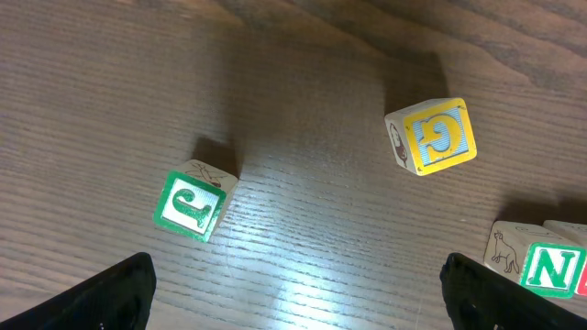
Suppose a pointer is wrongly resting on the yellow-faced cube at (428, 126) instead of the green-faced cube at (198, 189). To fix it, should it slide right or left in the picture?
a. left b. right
a
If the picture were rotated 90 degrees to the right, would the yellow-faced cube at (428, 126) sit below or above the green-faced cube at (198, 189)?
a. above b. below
b
